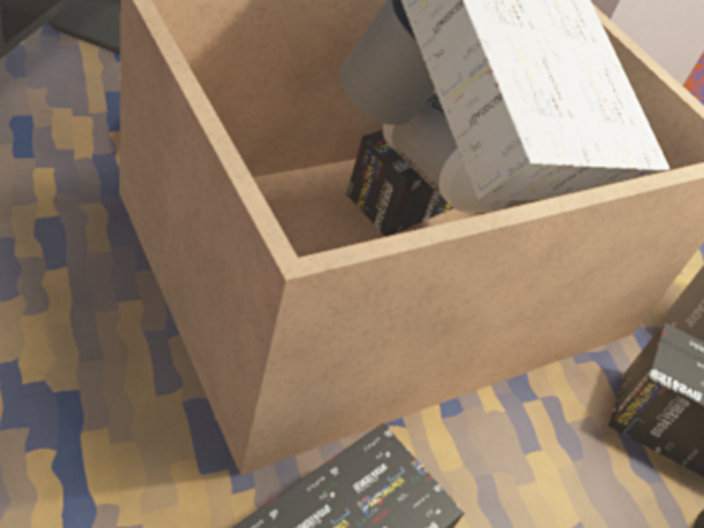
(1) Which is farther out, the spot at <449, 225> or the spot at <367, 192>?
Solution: Of the pair the spot at <449, 225> and the spot at <367, 192>, the one farther out is the spot at <367, 192>.
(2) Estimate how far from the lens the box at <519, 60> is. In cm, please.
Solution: The box at <519, 60> is at a depth of 55.9 centimeters.
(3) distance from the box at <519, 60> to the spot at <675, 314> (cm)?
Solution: The real-world distance between the box at <519, 60> and the spot at <675, 314> is approximately 33.8 centimeters.
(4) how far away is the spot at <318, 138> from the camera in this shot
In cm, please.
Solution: The spot at <318, 138> lies at roughly 79.8 centimeters from the camera.
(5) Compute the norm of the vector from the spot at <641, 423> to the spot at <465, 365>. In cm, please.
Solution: The vector from the spot at <641, 423> to the spot at <465, 365> has a length of 16.3 centimeters.
